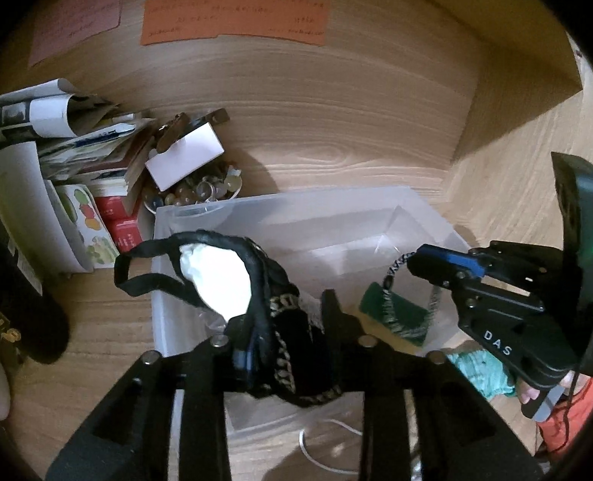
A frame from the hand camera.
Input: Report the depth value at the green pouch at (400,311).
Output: Along the camera's viewing axis, the green pouch at (400,311) is 16.5 cm out.
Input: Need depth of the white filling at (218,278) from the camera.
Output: In camera coordinates, the white filling at (218,278) has a depth of 12.3 cm.
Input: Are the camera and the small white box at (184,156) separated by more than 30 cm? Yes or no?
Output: no
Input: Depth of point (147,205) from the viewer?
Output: The z-distance from the camera to point (147,205) is 18.5 cm.
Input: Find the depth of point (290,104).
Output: Along the camera's viewing axis, point (290,104) is 24.2 cm out.
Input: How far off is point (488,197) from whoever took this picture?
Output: From where the picture was taken, point (488,197) is about 30.5 cm away.
